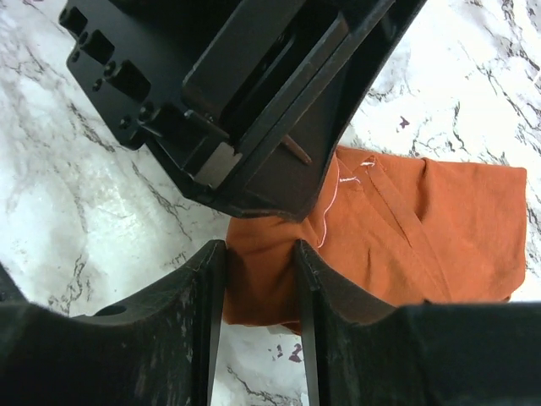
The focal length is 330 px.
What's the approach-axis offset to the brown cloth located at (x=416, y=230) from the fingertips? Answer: 0.8 inches forward.
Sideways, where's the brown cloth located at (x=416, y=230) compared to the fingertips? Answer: It comes to 3.2 inches right.
